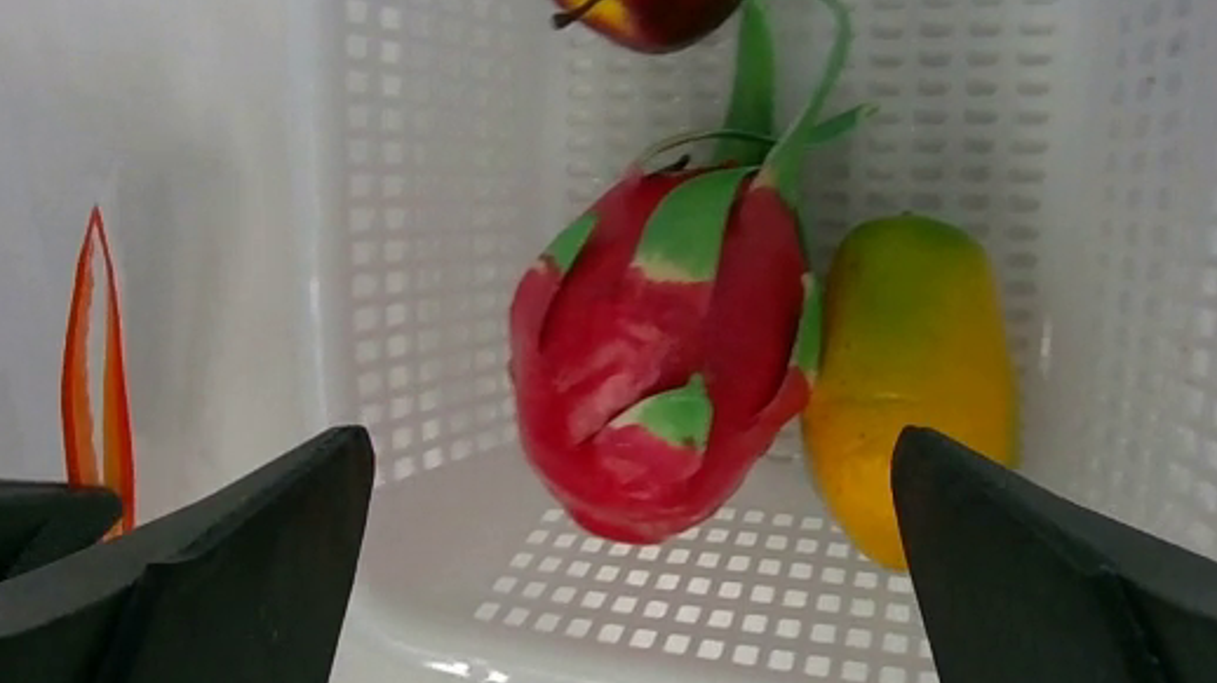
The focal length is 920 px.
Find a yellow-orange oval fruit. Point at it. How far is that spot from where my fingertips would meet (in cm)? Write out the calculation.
Where the fingertips would meet: at (628, 449), depth ≈ 14.9 cm
Yellow-orange oval fruit: at (915, 329), depth ≈ 26.4 cm
Ahead = object depth - fingertip depth = 26.4 - 14.9 = 11.5 cm
Right of the fingertips ≈ 8.1 cm
Down from the fingertips ≈ -1.9 cm
Total distance = √(ahead² + right² + down²) = √(11.5² + 8.1² + (-1.9)²) = 14.2 cm
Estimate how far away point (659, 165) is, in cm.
34.6
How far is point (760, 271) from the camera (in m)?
0.261
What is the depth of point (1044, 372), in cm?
30.8
